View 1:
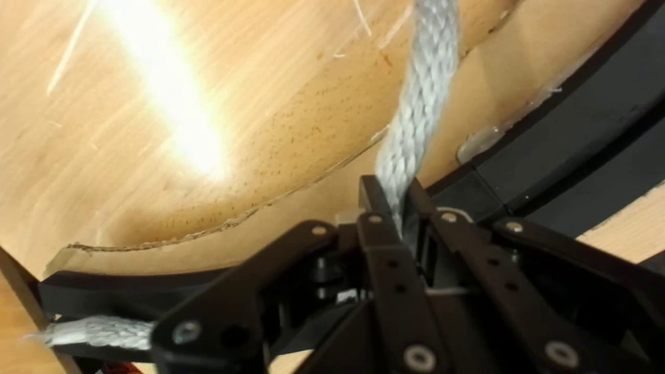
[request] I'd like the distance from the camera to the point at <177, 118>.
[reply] 28.8 centimeters
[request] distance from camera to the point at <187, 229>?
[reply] 32.0 centimeters
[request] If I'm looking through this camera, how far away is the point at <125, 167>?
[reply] 30.9 centimeters
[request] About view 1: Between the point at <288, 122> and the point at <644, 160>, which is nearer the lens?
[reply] the point at <644, 160>
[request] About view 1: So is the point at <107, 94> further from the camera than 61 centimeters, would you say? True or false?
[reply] false
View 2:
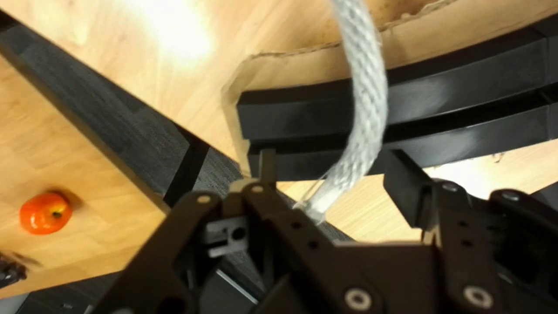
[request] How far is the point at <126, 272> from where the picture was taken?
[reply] 8.2 centimeters
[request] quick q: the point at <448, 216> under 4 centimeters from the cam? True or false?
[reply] false
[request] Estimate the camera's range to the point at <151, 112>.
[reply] 143.0 centimeters
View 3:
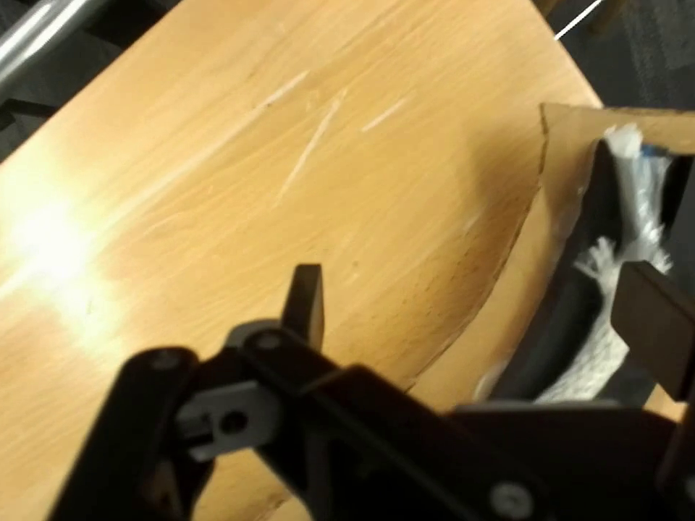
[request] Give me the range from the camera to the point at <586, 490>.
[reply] 7.4 centimeters
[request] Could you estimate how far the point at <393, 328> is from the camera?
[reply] 33.4 centimeters
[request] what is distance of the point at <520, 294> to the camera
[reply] 26.5 centimeters
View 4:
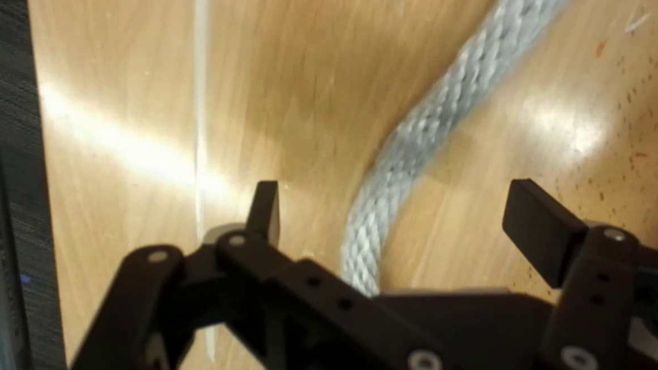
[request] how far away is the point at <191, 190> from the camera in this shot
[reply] 16.9 centimeters
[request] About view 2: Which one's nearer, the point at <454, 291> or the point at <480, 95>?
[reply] the point at <454, 291>
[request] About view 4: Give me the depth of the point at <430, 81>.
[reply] 14.9 centimeters
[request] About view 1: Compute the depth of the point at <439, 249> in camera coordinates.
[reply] 11.8 centimeters
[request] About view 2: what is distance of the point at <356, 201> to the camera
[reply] 34.3 centimeters
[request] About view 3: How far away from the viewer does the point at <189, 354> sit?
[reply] 11.0 centimeters
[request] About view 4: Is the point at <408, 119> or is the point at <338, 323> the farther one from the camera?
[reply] the point at <408, 119>
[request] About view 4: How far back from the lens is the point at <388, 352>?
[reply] 6.9 centimeters
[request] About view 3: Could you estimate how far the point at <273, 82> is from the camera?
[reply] 31.2 centimeters
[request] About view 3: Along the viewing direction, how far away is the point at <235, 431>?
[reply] 11.7 centimeters
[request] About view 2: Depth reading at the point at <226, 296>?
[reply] 203.7 centimeters
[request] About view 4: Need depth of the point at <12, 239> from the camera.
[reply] 23.1 centimeters
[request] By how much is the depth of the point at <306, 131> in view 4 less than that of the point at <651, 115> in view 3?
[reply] 8.6 centimeters
